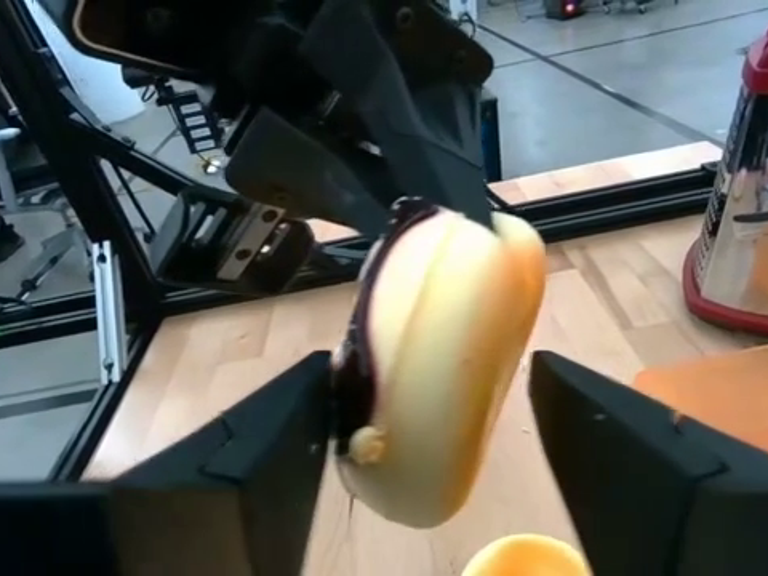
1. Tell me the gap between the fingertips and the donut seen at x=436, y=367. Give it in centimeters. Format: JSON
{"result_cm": 1.8}
